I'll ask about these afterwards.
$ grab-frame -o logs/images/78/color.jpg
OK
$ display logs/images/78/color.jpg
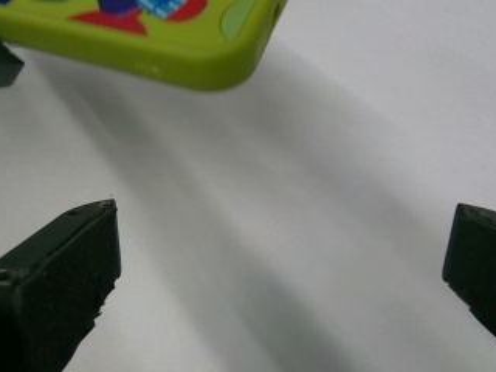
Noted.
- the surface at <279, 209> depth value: 177mm
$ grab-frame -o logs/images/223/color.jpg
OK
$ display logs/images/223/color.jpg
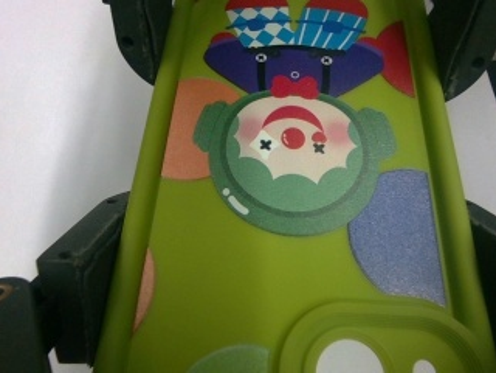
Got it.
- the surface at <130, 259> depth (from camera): 64mm
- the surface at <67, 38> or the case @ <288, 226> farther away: the surface at <67, 38>
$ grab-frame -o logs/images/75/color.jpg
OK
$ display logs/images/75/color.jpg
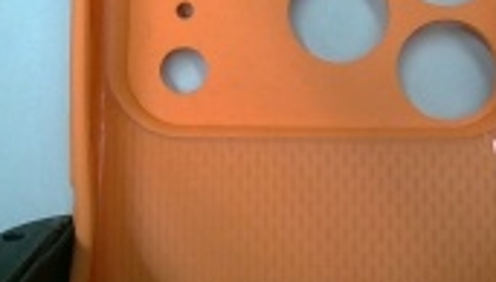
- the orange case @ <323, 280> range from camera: 86mm
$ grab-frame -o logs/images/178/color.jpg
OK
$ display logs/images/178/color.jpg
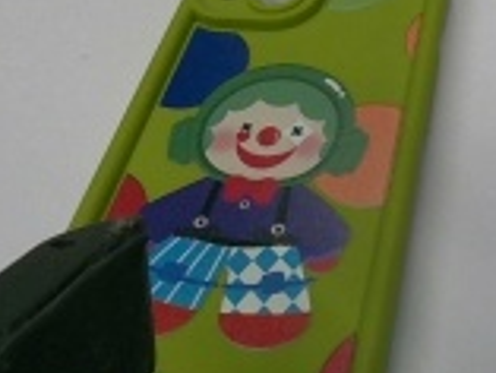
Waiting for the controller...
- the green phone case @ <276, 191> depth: 159mm
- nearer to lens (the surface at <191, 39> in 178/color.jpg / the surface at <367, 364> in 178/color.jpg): the surface at <367, 364> in 178/color.jpg
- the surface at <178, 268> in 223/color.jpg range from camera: 64mm
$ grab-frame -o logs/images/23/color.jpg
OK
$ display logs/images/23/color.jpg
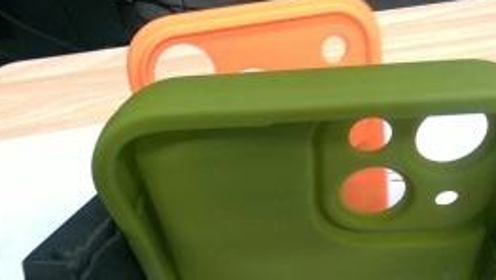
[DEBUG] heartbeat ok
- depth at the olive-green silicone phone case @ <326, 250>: 81mm
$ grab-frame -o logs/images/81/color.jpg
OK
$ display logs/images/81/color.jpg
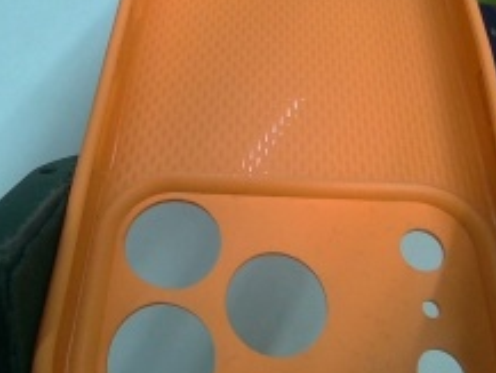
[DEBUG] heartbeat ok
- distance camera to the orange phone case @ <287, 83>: 101mm
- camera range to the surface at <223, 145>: 94mm
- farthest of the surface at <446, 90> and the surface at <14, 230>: the surface at <446, 90>
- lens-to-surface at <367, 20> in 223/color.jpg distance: 84mm
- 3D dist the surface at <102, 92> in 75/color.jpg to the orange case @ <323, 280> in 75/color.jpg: 41mm
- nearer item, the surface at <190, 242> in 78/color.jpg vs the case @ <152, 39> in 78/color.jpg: the case @ <152, 39> in 78/color.jpg
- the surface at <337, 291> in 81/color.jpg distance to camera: 83mm
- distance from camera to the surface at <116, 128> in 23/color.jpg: 64mm
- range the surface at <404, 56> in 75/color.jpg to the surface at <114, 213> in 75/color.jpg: 48mm
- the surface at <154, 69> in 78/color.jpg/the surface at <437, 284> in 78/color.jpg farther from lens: the surface at <437, 284> in 78/color.jpg
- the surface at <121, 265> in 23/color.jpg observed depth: 76mm
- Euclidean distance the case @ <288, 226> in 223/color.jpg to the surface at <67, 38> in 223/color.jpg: 249mm
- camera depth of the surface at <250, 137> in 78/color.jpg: 200mm
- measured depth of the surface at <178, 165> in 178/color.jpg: 171mm
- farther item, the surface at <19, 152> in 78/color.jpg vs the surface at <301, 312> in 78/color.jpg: the surface at <19, 152> in 78/color.jpg
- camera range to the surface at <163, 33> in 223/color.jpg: 81mm
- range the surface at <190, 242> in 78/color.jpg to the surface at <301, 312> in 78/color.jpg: 64mm
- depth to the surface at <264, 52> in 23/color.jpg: 131mm
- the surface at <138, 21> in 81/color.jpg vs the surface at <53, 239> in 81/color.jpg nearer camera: the surface at <53, 239> in 81/color.jpg
